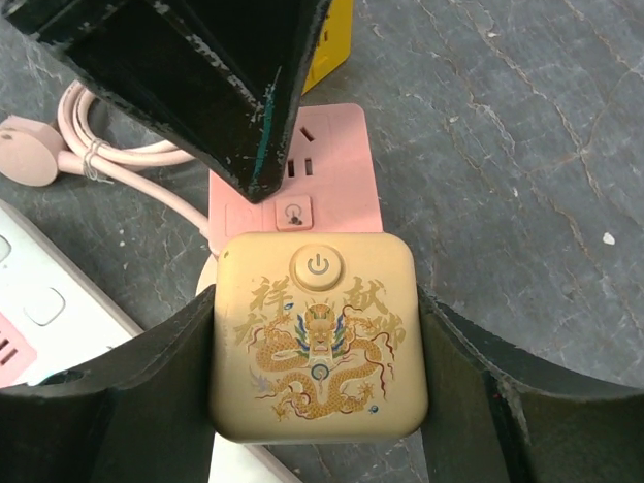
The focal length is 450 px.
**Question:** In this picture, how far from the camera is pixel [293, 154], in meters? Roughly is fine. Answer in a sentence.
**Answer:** Seen from the camera, pixel [293, 154] lies at a depth of 0.16 m.

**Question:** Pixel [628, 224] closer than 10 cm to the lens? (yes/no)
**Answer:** No.

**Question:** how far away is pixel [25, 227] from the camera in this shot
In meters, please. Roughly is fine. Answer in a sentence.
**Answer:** The estimated depth of pixel [25, 227] from the camera is 0.22 m.

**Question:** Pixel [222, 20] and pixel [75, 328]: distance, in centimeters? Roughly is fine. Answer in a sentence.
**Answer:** Measured point to point, pixel [222, 20] and pixel [75, 328] are 15 cm apart.

